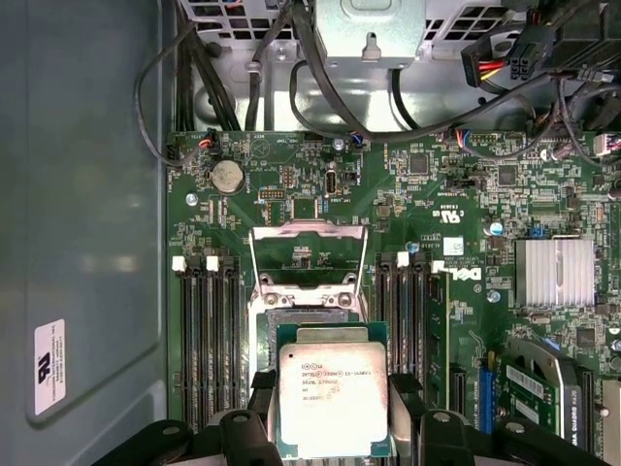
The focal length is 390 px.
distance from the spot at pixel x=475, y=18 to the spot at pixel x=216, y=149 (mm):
178
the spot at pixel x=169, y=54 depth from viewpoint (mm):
248
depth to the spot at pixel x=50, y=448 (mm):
138
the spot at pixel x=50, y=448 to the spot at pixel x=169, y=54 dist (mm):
225
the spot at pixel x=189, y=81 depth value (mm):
261
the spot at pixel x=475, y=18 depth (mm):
229
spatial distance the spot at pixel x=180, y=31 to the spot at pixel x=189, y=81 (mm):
34
